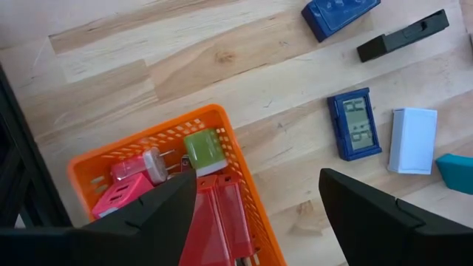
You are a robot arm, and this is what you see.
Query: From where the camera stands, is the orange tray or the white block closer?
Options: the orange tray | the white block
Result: the orange tray
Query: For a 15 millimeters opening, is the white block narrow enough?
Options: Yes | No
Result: No
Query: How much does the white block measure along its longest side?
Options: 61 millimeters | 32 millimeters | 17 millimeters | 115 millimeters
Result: 61 millimeters
